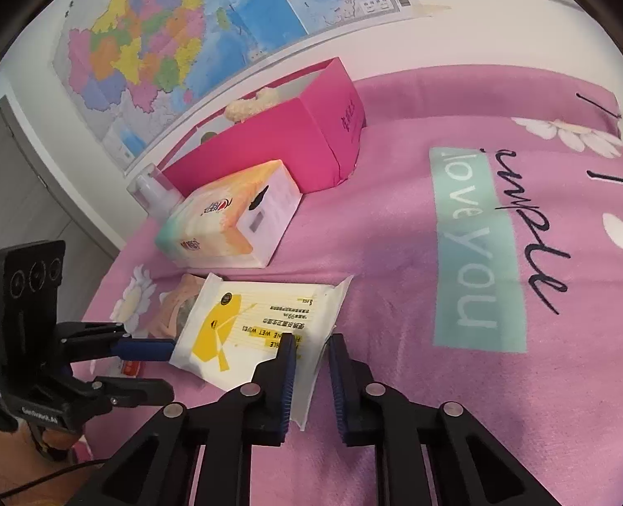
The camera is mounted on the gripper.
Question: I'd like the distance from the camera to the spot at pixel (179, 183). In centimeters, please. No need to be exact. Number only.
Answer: 27

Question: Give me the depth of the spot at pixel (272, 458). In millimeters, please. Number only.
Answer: 96

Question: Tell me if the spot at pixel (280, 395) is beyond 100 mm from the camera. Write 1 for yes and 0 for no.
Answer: 0

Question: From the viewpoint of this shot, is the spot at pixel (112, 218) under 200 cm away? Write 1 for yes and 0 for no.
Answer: 1

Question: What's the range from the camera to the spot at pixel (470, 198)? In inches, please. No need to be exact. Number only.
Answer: 6

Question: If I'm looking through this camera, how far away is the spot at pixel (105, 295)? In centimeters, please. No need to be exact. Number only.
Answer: 38

